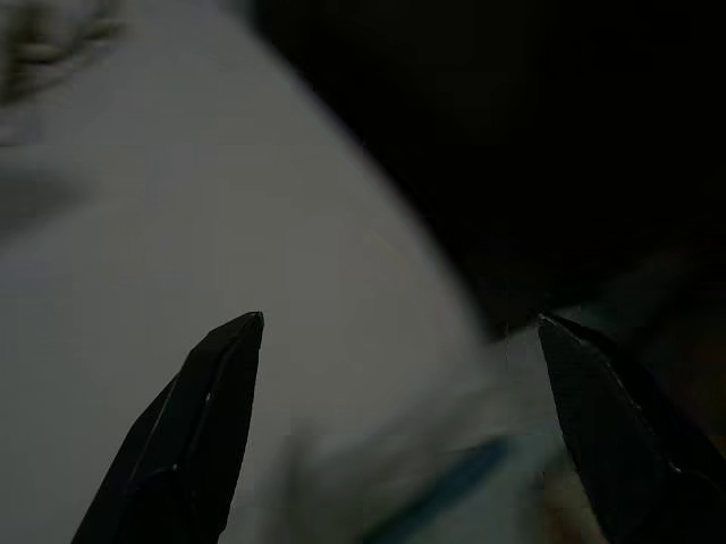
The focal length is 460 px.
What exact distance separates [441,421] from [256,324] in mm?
164

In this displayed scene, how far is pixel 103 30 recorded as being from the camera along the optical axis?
0.492 metres

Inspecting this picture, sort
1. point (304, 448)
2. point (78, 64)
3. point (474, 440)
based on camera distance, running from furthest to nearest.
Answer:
point (78, 64) → point (474, 440) → point (304, 448)

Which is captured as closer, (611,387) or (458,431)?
(611,387)

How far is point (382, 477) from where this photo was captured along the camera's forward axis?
0.239 metres

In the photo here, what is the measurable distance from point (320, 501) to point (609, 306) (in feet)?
2.767

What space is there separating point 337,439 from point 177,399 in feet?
0.453

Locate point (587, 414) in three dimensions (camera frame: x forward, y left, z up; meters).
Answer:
(0.090, -0.044, -0.029)

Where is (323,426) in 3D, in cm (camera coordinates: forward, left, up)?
(20.3, 1.7, -7.1)

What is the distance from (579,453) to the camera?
92 millimetres

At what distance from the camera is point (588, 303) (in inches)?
33.34

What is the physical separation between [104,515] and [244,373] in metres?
0.038

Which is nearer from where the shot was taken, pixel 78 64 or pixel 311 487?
pixel 311 487

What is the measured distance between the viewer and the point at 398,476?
0.249 metres

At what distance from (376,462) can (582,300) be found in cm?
71.4

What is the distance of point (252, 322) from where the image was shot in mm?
106

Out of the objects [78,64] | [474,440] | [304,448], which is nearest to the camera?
[304,448]

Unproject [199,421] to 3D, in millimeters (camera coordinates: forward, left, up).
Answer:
(74, 26, -25)

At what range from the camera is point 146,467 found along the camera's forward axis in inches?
2.62

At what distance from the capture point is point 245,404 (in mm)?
96

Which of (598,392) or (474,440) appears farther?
(474,440)

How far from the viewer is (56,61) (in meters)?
0.421
